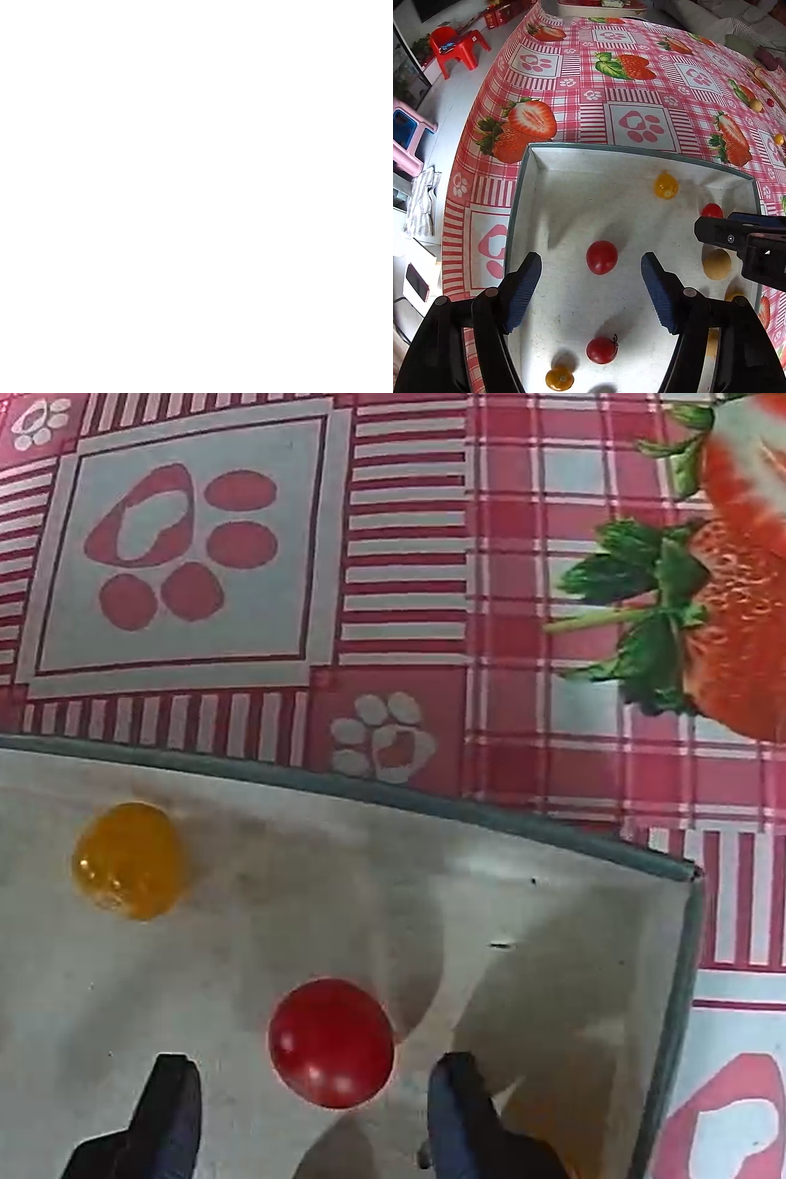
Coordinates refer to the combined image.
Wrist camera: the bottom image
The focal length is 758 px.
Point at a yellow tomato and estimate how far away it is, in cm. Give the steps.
Pixel: (128, 858)
Endpoints: (89, 824), (179, 899)
Size in pixels = √((179 - 89)² + (899 - 824)²) = 117 px
Actual size ≈ 2.1 cm
Distance from the camera = focal length × actual size / size in pixels = 758 × 2.1 / 117 = 13.6 cm
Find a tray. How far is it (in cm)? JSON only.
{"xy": [205, 768], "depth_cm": 11.3}
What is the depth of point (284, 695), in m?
0.146
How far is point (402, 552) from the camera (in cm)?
14.0
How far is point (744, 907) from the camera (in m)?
0.119
